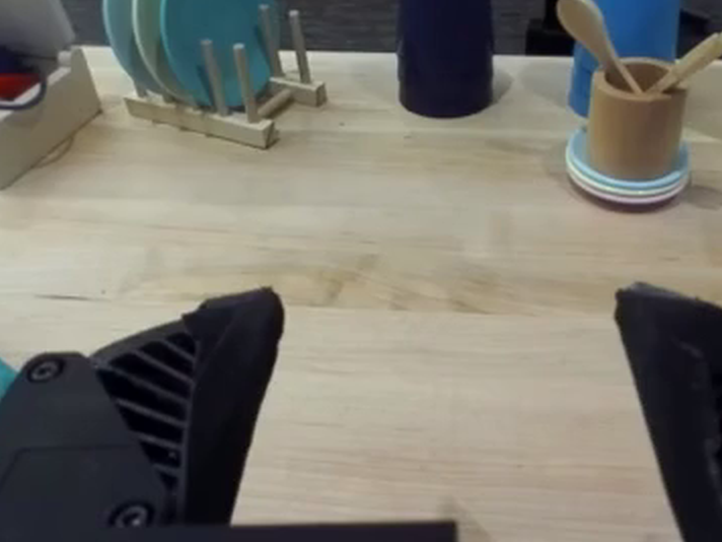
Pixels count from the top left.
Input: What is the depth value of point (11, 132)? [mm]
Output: 515 millimeters.
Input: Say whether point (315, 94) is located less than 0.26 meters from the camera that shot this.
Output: Nope.
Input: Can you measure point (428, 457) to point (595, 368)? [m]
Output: 0.097 meters.
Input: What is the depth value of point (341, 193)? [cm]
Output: 48.8 centimeters.
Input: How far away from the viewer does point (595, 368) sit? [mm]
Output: 361 millimeters.
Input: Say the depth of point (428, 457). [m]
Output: 0.333 meters.
